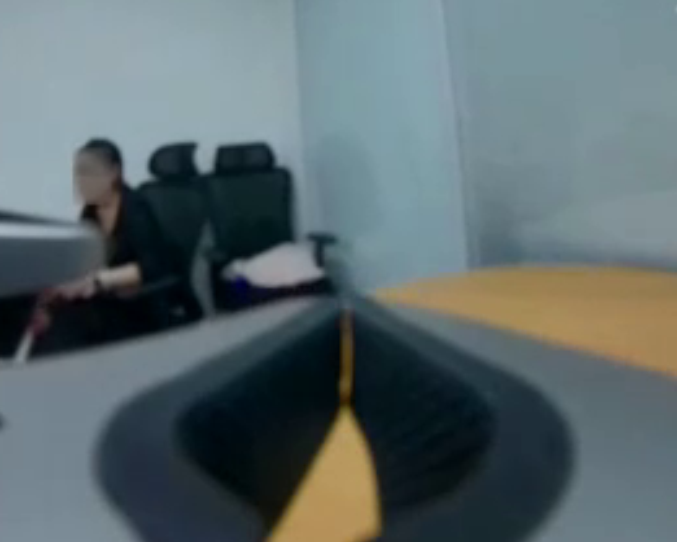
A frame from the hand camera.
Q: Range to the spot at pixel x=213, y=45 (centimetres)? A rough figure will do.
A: Around 182 centimetres.
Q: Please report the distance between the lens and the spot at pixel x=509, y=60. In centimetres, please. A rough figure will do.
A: Estimated at 97 centimetres.
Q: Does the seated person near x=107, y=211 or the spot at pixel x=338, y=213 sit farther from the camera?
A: It would be the spot at pixel x=338, y=213.
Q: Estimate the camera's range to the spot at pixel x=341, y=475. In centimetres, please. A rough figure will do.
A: Estimated at 44 centimetres.
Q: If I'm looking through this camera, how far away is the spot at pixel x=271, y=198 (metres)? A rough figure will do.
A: Looks like 2.08 metres.
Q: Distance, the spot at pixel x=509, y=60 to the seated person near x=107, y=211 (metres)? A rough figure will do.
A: Around 1.51 metres.
